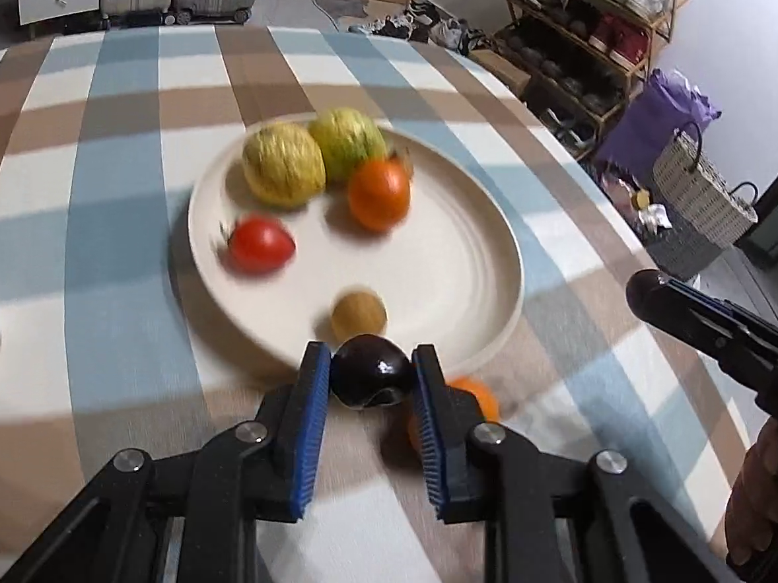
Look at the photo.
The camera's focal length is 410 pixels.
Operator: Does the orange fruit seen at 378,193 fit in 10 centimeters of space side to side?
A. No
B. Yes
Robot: B
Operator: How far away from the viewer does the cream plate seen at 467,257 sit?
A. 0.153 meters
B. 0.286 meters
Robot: B
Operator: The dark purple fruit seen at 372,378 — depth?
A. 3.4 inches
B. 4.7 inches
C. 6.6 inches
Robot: B
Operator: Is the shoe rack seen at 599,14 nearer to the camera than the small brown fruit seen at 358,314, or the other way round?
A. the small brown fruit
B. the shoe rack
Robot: A
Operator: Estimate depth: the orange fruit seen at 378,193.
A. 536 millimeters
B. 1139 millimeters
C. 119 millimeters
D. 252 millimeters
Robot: D
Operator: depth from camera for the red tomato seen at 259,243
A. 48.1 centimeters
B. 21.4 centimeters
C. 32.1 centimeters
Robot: B
